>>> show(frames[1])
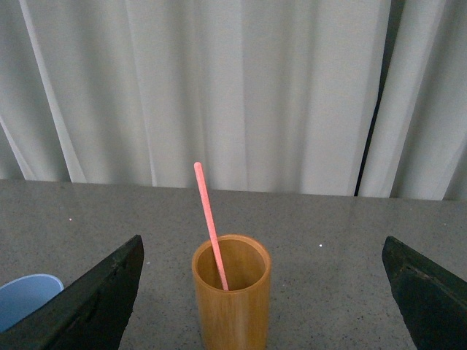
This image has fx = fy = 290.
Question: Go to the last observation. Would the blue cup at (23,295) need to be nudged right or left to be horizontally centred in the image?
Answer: Right.

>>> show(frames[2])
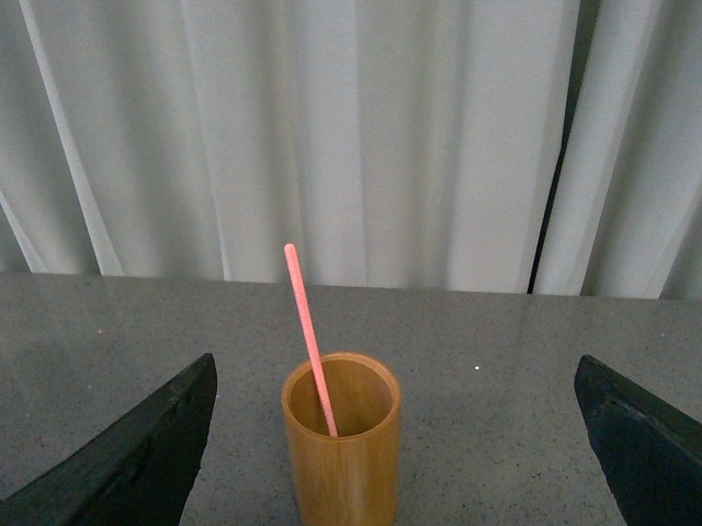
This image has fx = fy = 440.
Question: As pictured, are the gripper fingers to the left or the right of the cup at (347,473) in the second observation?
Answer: Right.

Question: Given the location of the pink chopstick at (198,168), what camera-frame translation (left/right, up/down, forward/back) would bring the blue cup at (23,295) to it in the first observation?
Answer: Right by 18.2 cm, up by 13.2 cm and back by 0.2 cm.

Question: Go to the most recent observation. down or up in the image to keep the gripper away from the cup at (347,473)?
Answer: Up.

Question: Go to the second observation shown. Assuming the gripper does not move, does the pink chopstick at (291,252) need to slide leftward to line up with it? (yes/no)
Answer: No.

